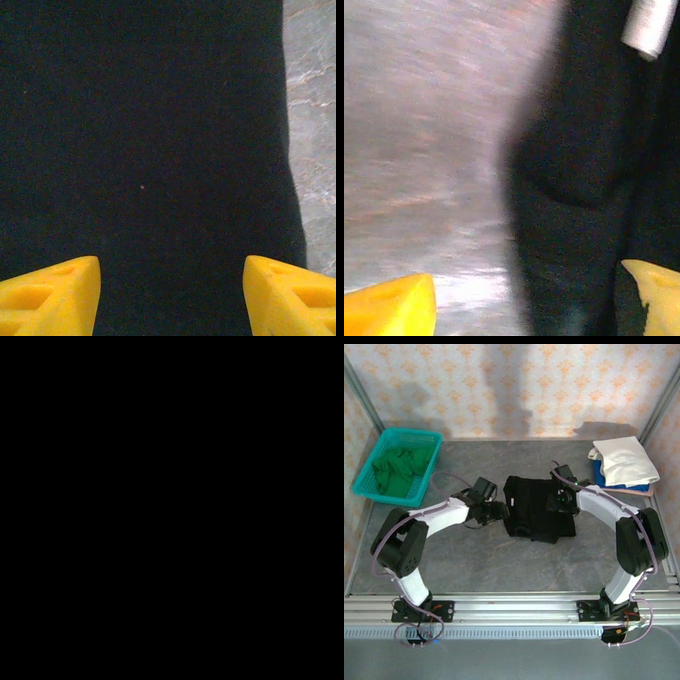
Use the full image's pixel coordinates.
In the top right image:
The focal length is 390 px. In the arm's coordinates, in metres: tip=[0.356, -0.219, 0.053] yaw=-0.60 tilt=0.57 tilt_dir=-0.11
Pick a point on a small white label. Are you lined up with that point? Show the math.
Small white label: at (653, 2)
Going straight down, the gripper lands at: (464, 223)
Gap right in the image ≈ 0.061 m
Gap up in the image ≈ 0.070 m
Image right, in the arm's axes = (cos(yaw), sin(yaw)) = (cos(-0.60), sin(-0.60)) = (0.825, -0.565)
Image up, in the arm's axes = (-sin(yaw), cos(yaw)) = (0.565, 0.825)
Move = gap right × image right + gap up × image up = 0.061 × (0.825, -0.565) + 0.070 × (0.565, 0.825) = (0.090, 0.023) m
Goal = tip + move = (0.356, -0.219) + (0.090, 0.023) = (0.446, -0.196) m
Distance to move = √(0.090² + 0.023²) = 0.093 m
Lined up (within 0.02 m)? 0.093 ≥ 0.02, so no
